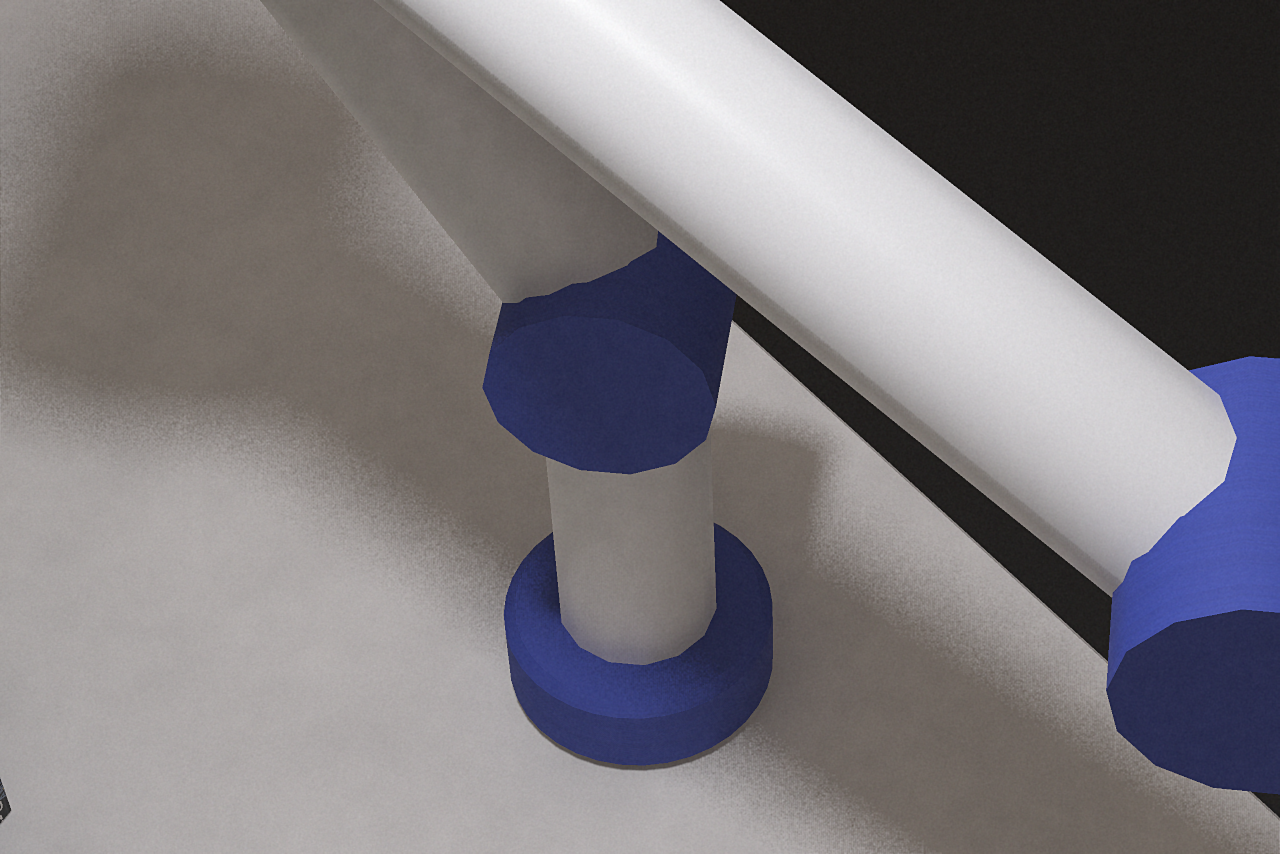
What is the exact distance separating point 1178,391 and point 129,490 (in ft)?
1.725

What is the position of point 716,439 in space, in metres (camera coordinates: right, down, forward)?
(0.028, 0.005, 1.131)

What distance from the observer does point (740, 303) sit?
2004mm

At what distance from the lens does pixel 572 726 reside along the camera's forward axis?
102.3cm

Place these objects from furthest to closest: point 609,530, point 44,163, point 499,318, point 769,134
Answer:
1. point 44,163
2. point 609,530
3. point 499,318
4. point 769,134

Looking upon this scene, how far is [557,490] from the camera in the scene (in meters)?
0.972

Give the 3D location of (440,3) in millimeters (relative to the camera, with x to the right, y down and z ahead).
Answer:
(-48, -102, 736)

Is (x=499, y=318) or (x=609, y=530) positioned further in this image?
(x=609, y=530)

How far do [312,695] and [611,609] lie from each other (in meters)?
0.126

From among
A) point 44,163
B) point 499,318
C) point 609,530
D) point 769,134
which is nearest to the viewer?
point 769,134

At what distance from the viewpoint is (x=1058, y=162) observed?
2.080 meters

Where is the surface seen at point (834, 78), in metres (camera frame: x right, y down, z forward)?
(0.137, -0.245, 2.144)

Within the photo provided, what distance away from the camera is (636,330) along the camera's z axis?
878 mm

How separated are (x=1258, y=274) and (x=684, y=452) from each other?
1.162 m

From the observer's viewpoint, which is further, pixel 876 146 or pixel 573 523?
pixel 573 523

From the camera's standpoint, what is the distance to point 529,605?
103.8cm

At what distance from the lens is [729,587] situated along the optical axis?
104.0 cm

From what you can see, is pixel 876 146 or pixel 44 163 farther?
pixel 44 163

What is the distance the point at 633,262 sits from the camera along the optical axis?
891 mm

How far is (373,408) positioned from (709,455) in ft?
0.705

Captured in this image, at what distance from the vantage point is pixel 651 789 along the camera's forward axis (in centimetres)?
102.8

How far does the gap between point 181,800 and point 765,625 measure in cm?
20.7

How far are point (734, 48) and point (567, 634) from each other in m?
0.347
